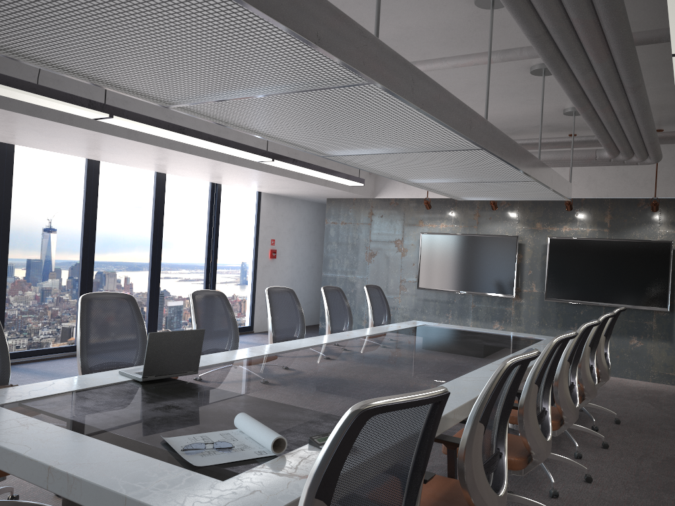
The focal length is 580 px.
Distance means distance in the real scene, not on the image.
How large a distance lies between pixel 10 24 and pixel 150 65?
575 millimetres

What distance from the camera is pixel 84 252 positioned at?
7.67 meters

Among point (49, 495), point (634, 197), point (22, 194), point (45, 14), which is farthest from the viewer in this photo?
point (634, 197)

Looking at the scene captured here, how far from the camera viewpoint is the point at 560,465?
447 centimetres

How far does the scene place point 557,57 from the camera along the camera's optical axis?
364 centimetres

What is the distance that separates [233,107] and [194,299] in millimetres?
1784

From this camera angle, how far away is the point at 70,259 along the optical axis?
752 cm

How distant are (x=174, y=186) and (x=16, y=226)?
2.53 metres

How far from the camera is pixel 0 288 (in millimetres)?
6755

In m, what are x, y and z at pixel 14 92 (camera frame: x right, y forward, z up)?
(-2.11, 3.82, 1.05)

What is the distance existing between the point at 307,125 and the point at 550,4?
153 centimetres

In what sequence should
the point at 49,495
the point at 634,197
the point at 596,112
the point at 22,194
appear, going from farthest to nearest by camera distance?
1. the point at 634,197
2. the point at 22,194
3. the point at 596,112
4. the point at 49,495

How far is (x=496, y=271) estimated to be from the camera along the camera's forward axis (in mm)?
9074

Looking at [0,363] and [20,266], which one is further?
[20,266]

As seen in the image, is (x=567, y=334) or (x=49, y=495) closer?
(x=567, y=334)

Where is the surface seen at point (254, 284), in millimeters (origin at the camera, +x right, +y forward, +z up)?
(-1499, 10590, -567)

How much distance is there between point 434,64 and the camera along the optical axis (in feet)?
16.0

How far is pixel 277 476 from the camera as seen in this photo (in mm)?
1991

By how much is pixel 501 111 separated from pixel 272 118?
14.3 ft

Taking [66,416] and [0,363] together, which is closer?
[66,416]

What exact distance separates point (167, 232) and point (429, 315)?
4418mm

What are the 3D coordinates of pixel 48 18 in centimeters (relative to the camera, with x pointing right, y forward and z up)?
(-105, 213, 85)

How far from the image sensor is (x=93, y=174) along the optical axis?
7729 millimetres
